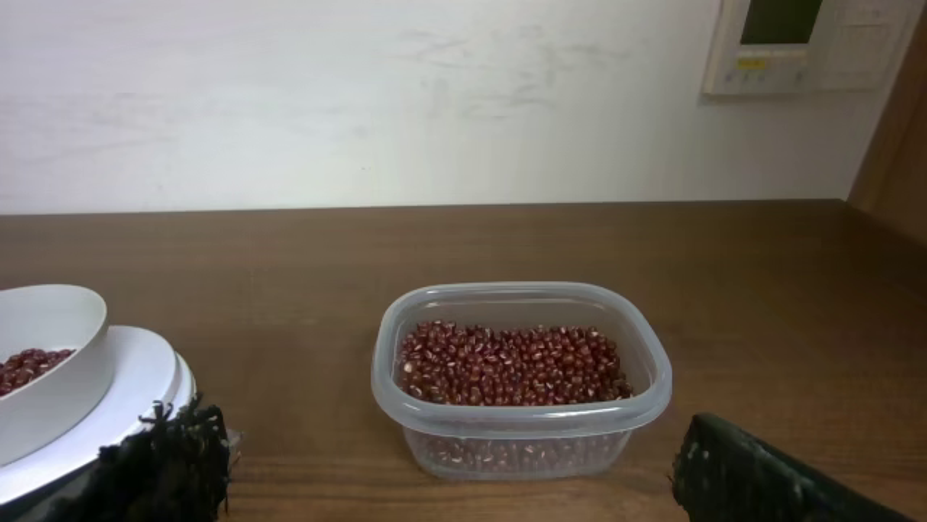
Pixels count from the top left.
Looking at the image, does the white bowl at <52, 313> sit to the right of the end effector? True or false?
False
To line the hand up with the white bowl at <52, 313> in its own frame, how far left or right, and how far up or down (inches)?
10.4 inches to the left; 3.4 inches down
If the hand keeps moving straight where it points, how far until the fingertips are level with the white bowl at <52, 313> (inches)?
7.3 inches
